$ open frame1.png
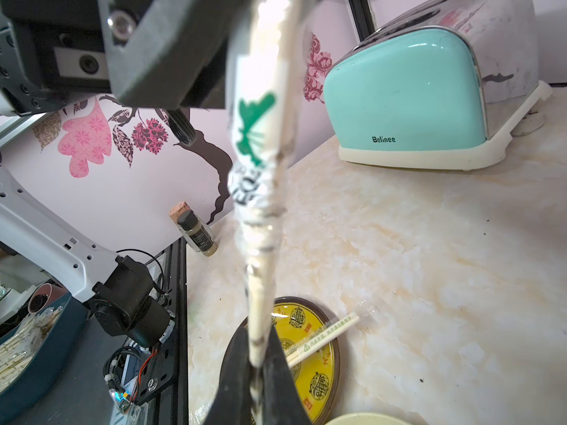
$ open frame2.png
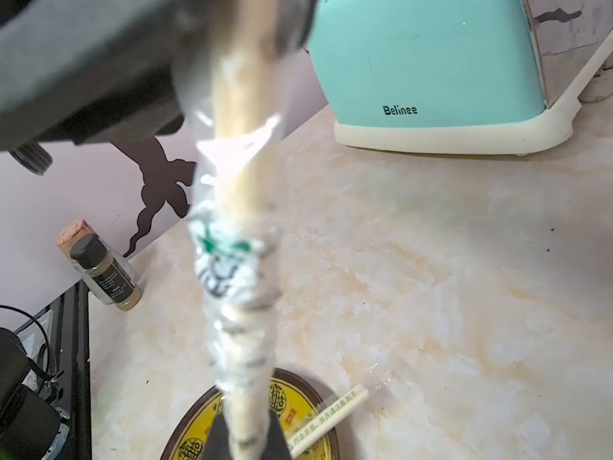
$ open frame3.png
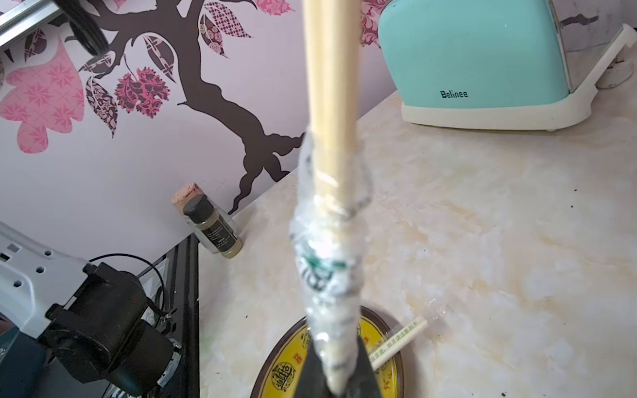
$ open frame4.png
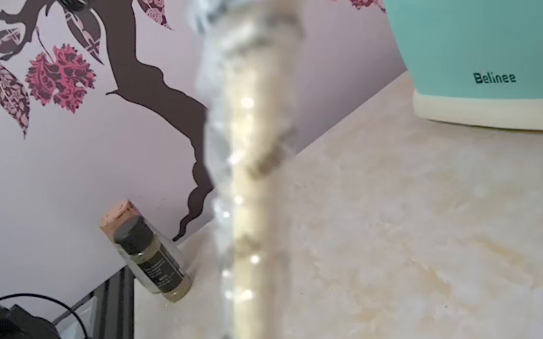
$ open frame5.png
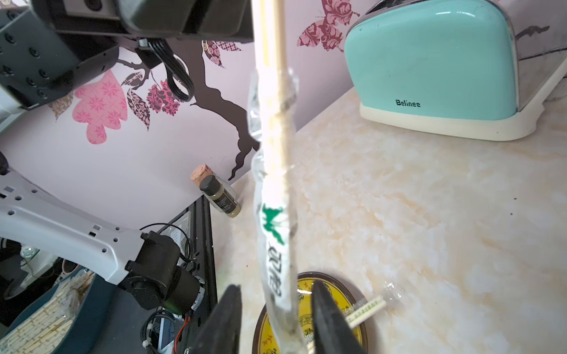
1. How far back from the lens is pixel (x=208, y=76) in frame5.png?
Roughly 579 millimeters.
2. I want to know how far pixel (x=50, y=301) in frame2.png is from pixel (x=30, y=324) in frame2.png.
Roughly 46 millimeters.
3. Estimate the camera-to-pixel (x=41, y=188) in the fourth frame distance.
642 millimeters.
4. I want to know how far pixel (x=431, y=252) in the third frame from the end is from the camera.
346 millimeters, roughly.
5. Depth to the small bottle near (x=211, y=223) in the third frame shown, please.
Maybe 532 millimeters.
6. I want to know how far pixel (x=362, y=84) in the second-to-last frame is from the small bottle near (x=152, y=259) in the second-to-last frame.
My estimate is 434 millimeters.
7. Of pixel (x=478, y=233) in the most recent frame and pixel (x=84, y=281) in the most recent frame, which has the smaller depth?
Should be pixel (x=478, y=233) in the most recent frame.
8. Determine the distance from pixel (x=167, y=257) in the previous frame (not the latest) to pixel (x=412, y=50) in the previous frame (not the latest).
I'd say 358 millimeters.
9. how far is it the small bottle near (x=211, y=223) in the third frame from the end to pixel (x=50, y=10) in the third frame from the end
Approximately 385 millimeters.
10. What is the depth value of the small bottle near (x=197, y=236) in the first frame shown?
515 millimeters from the camera.
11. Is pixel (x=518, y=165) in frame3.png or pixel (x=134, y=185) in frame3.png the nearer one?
Pixel (x=518, y=165) in frame3.png is nearer the lens.
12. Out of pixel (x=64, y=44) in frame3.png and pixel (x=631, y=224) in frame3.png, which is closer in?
Should be pixel (x=631, y=224) in frame3.png.
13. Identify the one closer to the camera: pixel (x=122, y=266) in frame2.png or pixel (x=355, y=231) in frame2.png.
Pixel (x=355, y=231) in frame2.png is closer.
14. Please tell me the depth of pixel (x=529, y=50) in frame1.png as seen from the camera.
That's 348 millimeters.
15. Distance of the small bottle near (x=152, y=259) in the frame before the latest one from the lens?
Its depth is about 516 millimeters.
